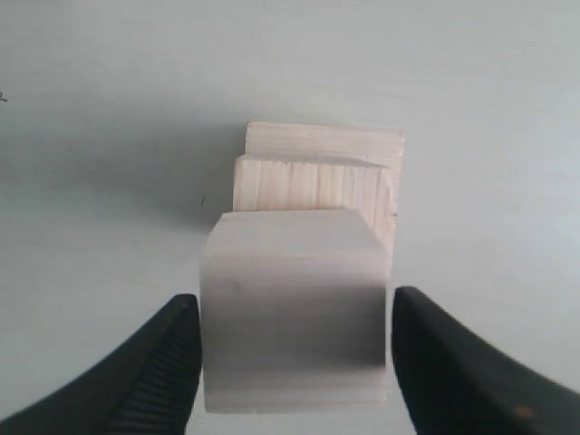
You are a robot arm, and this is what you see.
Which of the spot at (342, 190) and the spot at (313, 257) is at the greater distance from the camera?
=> spot at (342, 190)
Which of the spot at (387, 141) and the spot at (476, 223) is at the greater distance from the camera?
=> spot at (476, 223)
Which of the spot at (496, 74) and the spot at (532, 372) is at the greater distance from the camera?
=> spot at (496, 74)
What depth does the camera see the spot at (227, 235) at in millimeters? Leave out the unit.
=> 129
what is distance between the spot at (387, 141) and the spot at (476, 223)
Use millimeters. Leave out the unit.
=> 127
